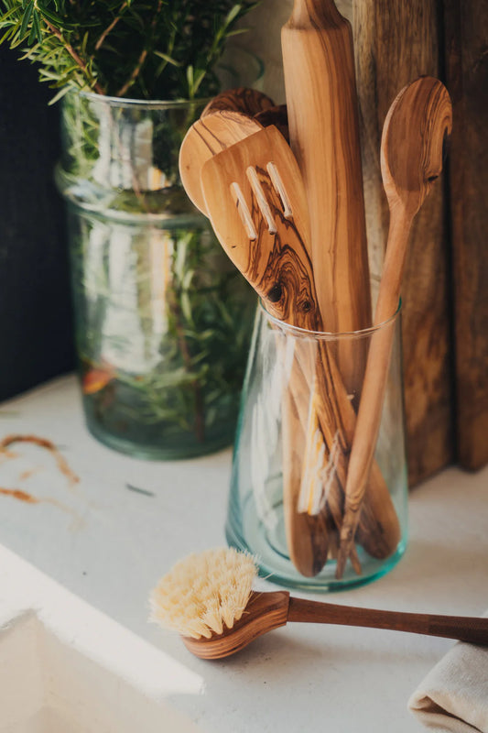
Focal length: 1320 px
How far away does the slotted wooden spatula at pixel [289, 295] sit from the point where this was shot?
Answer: ~72.9 cm.
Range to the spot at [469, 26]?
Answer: ~78.4 cm.
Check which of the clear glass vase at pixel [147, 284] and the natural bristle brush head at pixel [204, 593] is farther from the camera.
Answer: The clear glass vase.
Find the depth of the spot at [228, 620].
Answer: ~73.2 cm.
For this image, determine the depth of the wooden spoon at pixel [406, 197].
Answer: ~71.2 cm.
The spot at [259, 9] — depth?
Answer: ~86.1 cm.
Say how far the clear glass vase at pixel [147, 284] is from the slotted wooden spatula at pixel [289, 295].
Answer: ~19.0 cm.
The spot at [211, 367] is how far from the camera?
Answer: ~93.1 cm.
